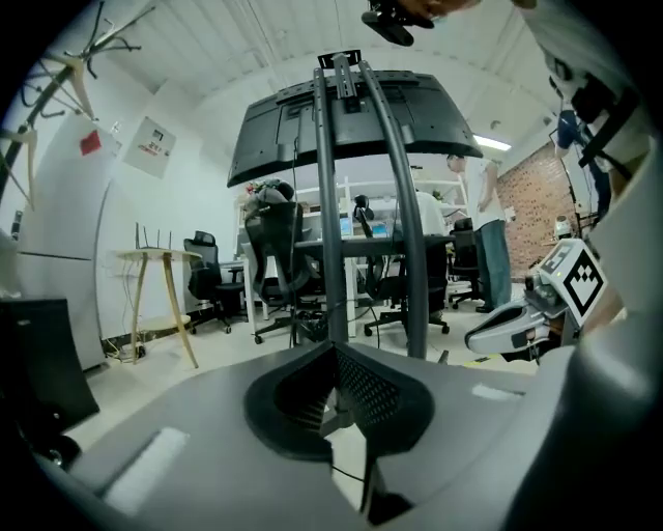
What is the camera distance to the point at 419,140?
432 mm

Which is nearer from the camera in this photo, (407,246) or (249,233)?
(407,246)

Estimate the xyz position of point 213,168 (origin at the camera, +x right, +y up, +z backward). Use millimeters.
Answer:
(-1745, 1451, -1784)

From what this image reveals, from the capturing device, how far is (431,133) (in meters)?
0.423

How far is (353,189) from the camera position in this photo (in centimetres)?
219.3

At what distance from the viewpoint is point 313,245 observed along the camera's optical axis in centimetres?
42.1

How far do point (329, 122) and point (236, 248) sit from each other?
228.1cm

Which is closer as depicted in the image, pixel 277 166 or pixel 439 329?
pixel 277 166

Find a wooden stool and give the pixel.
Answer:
(155, 255)

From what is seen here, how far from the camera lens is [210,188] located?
69.24 inches

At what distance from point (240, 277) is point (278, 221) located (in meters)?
1.259

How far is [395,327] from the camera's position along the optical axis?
1293 mm

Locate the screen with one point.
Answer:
(351, 119)

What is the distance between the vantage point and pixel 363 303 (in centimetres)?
223.5

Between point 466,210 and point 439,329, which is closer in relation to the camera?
point 439,329

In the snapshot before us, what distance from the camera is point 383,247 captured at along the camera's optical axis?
41.9 cm

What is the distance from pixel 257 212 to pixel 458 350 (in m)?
1.635

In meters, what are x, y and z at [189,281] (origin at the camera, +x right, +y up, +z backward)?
(-1.544, -0.173, -1.354)

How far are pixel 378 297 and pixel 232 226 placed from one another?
8.383ft
